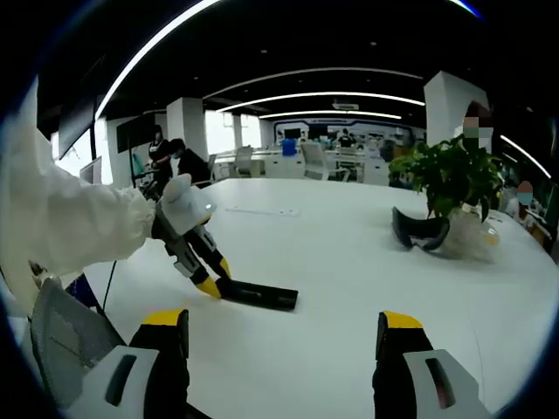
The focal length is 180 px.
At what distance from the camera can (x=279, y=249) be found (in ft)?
1.413

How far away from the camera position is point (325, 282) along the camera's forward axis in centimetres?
31.8

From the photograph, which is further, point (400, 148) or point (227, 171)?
point (227, 171)

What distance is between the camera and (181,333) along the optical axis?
0.233ft

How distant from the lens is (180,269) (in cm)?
24.7

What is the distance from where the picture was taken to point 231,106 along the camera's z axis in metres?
4.404

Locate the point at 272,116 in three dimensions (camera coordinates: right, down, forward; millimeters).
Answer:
(-263, -3409, 5035)

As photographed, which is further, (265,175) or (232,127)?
(232,127)

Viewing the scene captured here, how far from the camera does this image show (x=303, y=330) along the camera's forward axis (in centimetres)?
22.9

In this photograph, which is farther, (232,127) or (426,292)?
(232,127)

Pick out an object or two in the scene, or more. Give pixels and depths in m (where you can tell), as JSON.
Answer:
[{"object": "white sleeve", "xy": [60, 226]}, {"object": "dark VR headset", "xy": [419, 231], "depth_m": 0.397}, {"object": "potted green plant", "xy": [454, 179]}]

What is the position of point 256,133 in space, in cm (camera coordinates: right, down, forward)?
(-74.9, -286.4, 516.8)

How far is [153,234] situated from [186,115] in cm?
430.2

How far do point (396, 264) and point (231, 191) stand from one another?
857mm

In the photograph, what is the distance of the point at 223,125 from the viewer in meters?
4.716

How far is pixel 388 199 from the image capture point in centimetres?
73.5

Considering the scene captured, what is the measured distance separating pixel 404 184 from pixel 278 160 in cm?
225.6

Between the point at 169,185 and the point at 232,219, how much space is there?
0.404 meters
